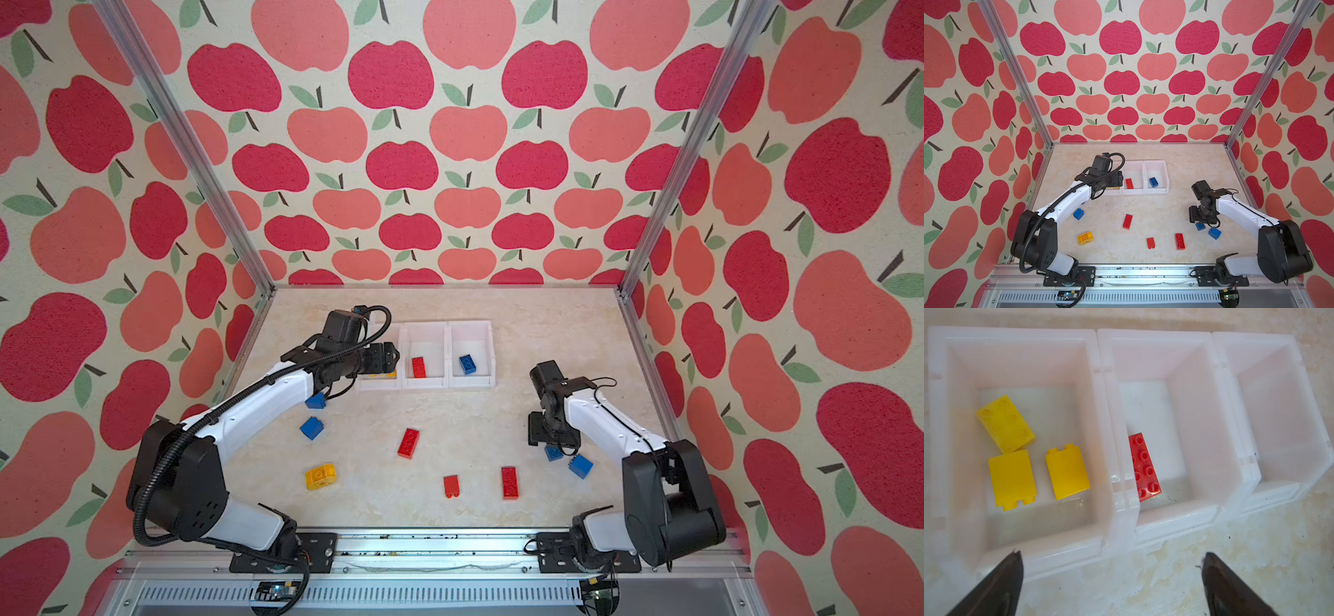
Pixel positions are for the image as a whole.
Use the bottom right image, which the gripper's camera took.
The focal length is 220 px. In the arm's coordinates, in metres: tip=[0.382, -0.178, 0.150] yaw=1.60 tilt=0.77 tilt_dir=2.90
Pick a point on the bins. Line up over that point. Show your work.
Bins: at (1020, 334)
Spot straight below the gripper: (1078, 533)
Error right in the image ≈ -0.057 m
Error up in the image ≈ 0.140 m
Image right, in the arm's axes = (cos(yaw), sin(yaw)) = (cos(1.60), sin(1.60)) = (-0.029, 1.000)
Image up, in the arm's axes = (-sin(yaw), cos(yaw)) = (-1.000, -0.029)
Move = error right · image right + error up · image up = -0.057 · (-0.029, 1.000) + 0.140 · (-1.000, -0.029) = (-0.138, -0.061) m
Goal = tip + move = (0.382, -0.178) + (-0.138, -0.061) = (0.244, -0.239) m
Distance to move = √((-0.138)² + (-0.061)²) = 0.151 m
Lined up to begin with (within 0.02 m)? 0.151 ≥ 0.02, so no
